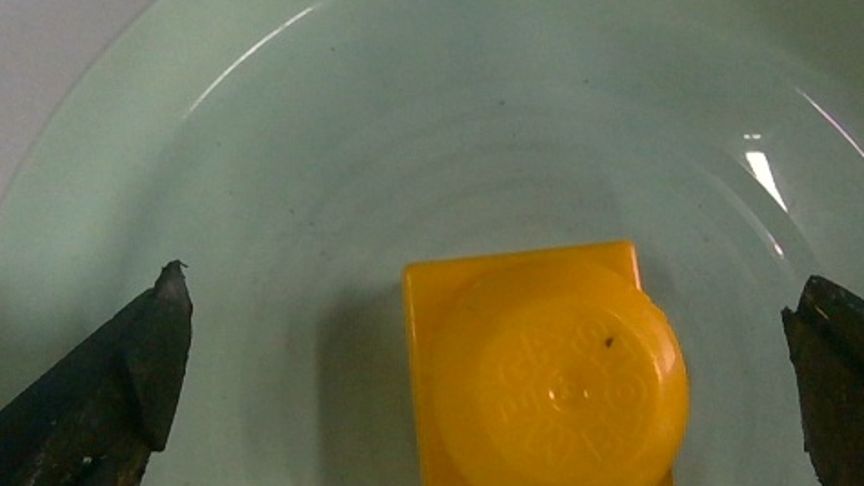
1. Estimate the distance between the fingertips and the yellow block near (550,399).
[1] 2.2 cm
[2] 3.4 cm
[1] 2.2 cm
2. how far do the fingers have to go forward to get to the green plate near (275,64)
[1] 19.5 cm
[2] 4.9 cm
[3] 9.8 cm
[2] 4.9 cm
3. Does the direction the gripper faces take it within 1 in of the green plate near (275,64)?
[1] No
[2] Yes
[1] No
